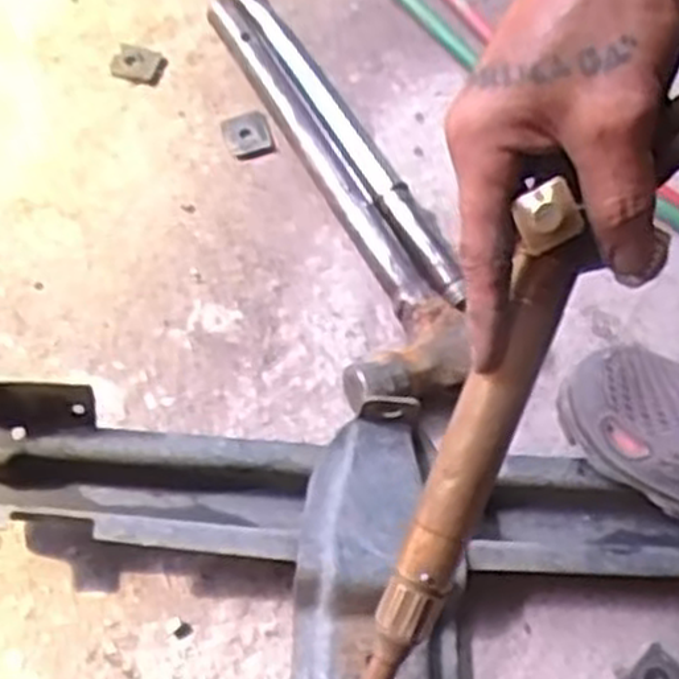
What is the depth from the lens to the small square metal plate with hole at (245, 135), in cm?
71.0
